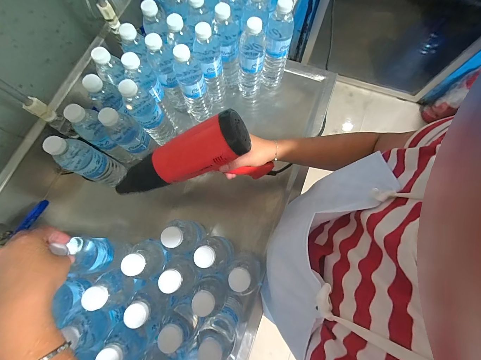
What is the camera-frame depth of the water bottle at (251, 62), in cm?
51.2
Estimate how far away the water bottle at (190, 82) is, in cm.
49.2
